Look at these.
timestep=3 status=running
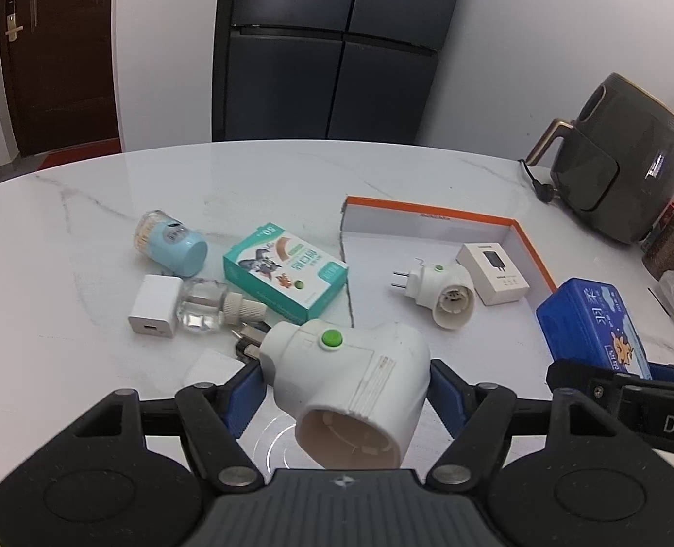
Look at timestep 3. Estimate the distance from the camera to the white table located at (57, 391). ~0.227 m.
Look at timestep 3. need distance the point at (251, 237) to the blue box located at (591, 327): ~0.298 m.
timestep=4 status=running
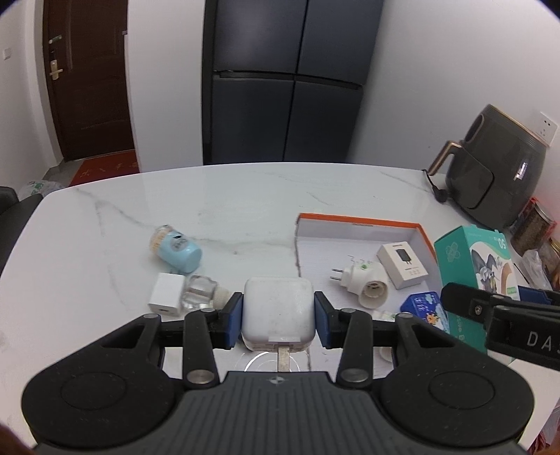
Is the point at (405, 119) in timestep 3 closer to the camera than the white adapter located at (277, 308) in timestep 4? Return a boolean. False
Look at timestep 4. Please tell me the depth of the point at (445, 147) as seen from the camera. ~0.554 m.
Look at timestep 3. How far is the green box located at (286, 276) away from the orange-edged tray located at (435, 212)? ~0.203 m.
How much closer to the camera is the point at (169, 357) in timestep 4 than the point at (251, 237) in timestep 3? 0.082 m.
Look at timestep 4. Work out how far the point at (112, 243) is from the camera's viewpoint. ~0.371 m.
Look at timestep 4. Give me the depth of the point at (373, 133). ~1.310 m.
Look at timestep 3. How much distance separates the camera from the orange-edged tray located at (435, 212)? ~0.414 m.
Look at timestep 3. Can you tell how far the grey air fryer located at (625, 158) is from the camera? ~0.458 m.
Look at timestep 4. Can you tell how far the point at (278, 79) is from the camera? ~1.106 m.
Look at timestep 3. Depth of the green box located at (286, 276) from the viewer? ~0.319 m.
